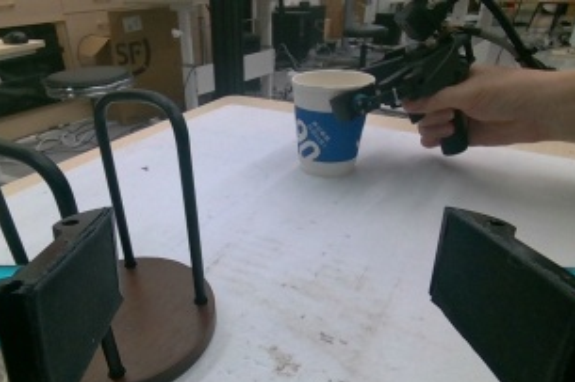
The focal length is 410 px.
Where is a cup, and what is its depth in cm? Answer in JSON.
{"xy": [328, 136], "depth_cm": 39.0}
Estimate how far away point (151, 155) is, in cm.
48.7
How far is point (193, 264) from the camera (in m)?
0.232
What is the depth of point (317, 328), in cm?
24.3
